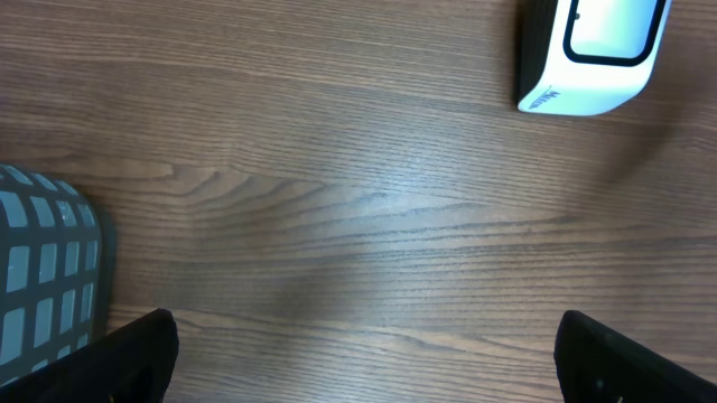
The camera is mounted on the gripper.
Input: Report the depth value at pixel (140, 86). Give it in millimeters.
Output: 317
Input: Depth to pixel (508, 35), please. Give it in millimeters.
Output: 346
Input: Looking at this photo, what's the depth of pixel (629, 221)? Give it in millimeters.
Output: 348
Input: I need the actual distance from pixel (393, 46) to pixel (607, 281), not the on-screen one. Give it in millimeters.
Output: 301
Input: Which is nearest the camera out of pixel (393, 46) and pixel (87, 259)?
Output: pixel (87, 259)
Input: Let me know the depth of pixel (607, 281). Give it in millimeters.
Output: 344
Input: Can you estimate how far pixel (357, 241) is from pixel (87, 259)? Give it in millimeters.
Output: 204
